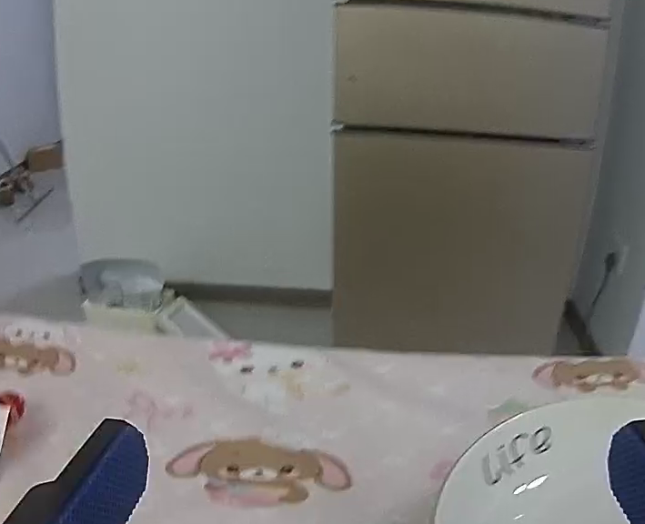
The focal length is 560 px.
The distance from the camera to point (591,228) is 62.7 in.
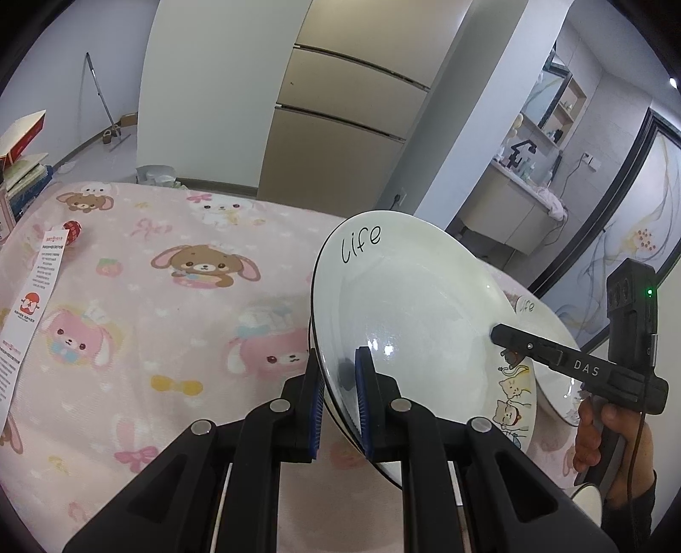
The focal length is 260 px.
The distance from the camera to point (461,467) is 2.4 in.
